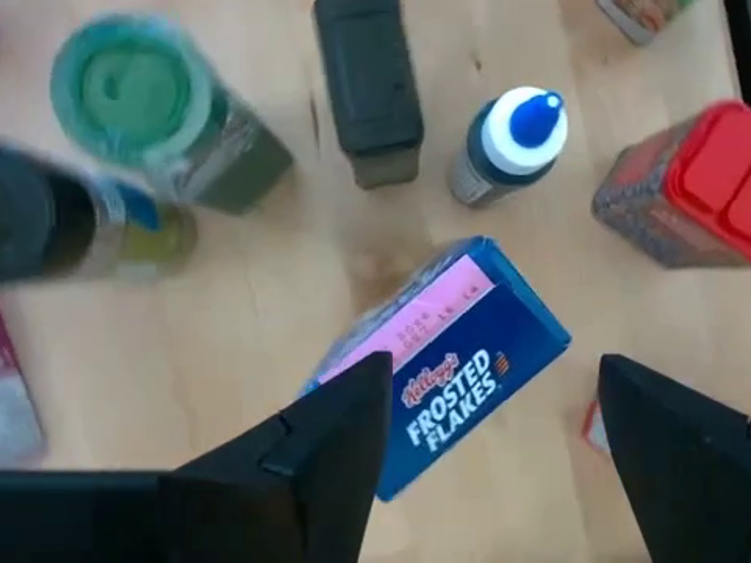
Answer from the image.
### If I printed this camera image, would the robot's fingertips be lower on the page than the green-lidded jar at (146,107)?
Yes.

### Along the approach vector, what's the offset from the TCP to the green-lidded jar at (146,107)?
Around 2.2 in to go.

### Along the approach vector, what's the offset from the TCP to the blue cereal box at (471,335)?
Around 1.2 in to go.

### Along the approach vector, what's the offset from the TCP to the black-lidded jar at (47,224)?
Around 1.9 in to go.

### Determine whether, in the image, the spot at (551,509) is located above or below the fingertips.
The spot at (551,509) appears below the fingertips in the image.

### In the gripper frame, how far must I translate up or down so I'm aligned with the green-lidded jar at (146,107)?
Go 2.2 in up.

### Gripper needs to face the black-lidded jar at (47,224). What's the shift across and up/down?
Approximately 5.0 in to the left and 0.9 in up.

